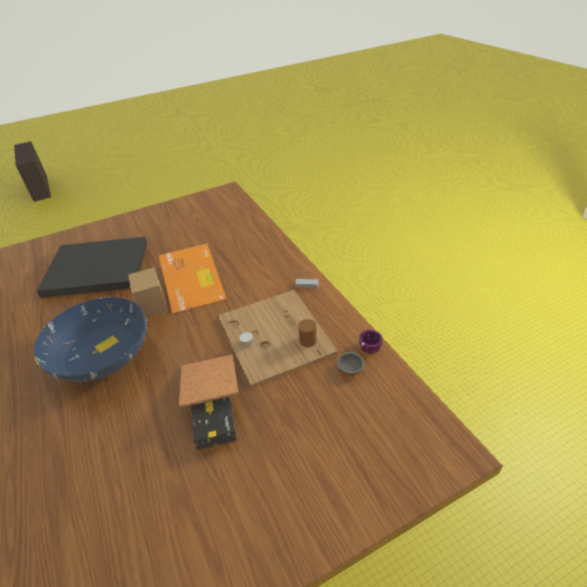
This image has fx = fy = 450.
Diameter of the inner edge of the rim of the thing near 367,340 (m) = 0.038 m
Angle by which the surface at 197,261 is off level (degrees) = 10°
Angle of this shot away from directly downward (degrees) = 49°
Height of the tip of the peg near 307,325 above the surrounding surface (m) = 0.045 m
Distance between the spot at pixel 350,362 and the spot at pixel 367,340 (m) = 0.070 m
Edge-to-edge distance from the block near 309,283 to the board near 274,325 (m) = 0.018 m
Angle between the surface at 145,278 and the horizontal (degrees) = 0°
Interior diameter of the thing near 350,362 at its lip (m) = 0.046 m
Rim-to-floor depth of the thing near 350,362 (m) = 0.012 m
